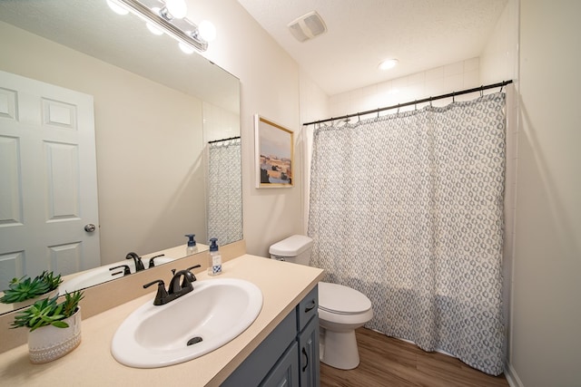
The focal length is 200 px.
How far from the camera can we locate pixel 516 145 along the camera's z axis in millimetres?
1196

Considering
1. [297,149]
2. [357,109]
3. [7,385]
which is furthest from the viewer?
[357,109]

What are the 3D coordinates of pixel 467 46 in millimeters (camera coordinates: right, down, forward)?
(1497, -1240, 1646)

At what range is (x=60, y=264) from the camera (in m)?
0.63

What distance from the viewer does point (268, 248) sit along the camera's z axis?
151 cm

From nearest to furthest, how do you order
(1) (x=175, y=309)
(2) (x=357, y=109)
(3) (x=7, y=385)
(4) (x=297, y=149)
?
(3) (x=7, y=385)
(1) (x=175, y=309)
(4) (x=297, y=149)
(2) (x=357, y=109)

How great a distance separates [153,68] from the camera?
0.86 meters

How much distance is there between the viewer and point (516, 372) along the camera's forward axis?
115cm

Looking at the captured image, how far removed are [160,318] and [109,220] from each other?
40 centimetres

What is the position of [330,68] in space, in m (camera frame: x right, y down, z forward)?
(0.40, -1.23, 1.91)

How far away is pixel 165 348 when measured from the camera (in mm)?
650

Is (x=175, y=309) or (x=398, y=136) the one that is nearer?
(x=175, y=309)

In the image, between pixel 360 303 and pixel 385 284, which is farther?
pixel 385 284

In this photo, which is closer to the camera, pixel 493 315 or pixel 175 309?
pixel 175 309

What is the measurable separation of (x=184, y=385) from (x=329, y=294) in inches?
46.8

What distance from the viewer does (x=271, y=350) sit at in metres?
0.65

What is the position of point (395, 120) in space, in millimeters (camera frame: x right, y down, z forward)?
(824, -578, 1534)

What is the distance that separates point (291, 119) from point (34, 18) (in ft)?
4.76

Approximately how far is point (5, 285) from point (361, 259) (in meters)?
1.84

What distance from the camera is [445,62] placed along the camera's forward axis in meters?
1.85

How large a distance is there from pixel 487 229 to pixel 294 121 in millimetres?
1634

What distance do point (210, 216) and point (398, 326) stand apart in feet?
5.54

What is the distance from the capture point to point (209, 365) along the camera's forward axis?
456mm
